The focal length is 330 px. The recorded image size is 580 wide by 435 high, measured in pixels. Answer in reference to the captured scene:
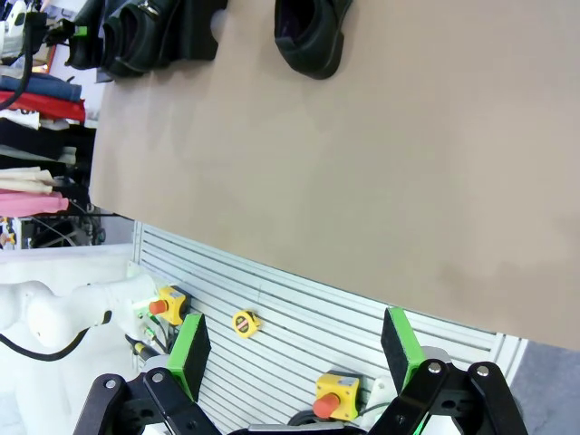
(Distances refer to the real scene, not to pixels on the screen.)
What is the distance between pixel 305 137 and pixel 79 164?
5.409 feet

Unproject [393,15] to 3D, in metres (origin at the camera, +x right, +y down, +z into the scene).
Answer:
(0.147, -0.294, 0.381)

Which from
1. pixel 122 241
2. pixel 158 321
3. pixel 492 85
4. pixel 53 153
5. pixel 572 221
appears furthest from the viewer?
pixel 122 241

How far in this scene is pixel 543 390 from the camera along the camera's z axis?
34.58 inches

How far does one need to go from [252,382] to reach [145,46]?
75.4 centimetres

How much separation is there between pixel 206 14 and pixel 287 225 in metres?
0.427

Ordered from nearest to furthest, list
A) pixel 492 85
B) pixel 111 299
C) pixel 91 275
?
pixel 492 85 < pixel 111 299 < pixel 91 275

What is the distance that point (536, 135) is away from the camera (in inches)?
11.68

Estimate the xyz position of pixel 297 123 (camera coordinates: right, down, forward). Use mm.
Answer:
(12, -150, 476)

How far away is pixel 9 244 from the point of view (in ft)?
7.332

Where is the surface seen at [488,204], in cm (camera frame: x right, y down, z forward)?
(23.3, -2.3, 33.6)

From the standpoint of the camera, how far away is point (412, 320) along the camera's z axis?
1.687 ft

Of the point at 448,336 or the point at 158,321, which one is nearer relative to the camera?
the point at 448,336

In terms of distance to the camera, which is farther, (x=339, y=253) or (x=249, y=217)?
(x=249, y=217)

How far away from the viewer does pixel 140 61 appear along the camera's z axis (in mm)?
490

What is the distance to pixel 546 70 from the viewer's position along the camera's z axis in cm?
27.8

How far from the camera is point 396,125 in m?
0.395

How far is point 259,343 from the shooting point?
70.5cm

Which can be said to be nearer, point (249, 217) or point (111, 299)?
point (249, 217)

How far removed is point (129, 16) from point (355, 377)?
80.0cm

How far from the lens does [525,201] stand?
0.310 m

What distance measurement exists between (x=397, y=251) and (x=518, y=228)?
0.157 metres

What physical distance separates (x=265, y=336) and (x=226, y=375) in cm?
19.1
